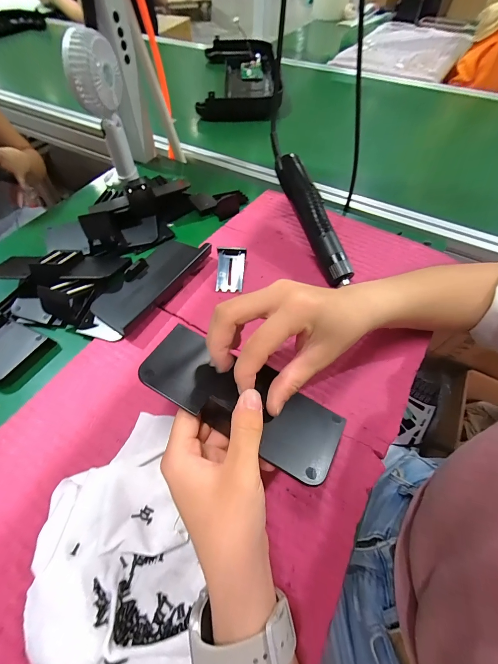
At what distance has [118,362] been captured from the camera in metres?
0.313

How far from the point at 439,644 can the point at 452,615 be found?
0.108ft

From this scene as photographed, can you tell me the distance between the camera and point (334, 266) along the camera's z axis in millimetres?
372

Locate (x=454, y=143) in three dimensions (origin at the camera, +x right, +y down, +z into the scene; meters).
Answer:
(0.681, -0.624, 1.035)

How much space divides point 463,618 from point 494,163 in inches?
55.35

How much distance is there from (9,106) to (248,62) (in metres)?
0.654

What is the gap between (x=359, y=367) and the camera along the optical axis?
319 mm

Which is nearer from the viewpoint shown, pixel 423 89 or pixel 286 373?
pixel 286 373

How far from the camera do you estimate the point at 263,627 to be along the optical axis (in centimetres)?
15.2

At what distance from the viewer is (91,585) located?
0.201 metres

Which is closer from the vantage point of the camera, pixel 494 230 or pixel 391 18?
pixel 391 18

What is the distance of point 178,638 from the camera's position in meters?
0.182

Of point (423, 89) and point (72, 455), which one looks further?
point (423, 89)

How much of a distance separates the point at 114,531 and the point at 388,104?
1.128 metres

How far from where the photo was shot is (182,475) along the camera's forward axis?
0.579 feet

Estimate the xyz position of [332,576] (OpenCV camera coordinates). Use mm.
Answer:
(61, 182, 211)

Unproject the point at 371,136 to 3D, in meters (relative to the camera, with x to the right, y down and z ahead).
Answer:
(0.385, -0.617, 0.972)

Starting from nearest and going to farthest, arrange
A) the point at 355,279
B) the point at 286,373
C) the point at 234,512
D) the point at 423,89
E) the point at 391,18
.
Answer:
the point at 234,512
the point at 286,373
the point at 355,279
the point at 423,89
the point at 391,18

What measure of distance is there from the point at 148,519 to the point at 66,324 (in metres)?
0.247

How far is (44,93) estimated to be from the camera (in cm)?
139.8

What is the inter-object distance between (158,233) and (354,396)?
0.357 meters

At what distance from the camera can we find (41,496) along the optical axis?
23.4cm

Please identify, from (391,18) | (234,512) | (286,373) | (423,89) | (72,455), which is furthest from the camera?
(391,18)
